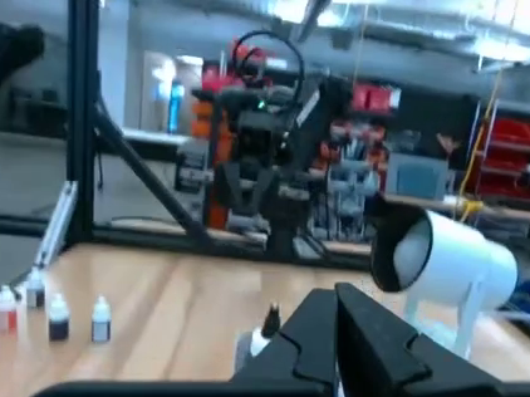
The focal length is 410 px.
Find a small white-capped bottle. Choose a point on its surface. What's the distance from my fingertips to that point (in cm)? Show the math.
Where the fingertips would meet: at (334, 297), depth: about 10.9 cm
Small white-capped bottle: at (101, 313), depth: about 43.2 cm
Forward = object depth - fingertip depth = 43.2 - 10.9 = 32.3 cm
Right of the fingertips: about -21.7 cm
Down from the fingertips: about 7.3 cm
Straight-line distance = sqrt(forward^2 + right^2 + down^2) = sqrt(32.3^2 + (-21.7)^2 + 7.3^2) = 39.6 cm
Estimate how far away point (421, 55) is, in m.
4.364
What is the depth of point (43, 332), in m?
0.442
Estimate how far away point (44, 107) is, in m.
4.205
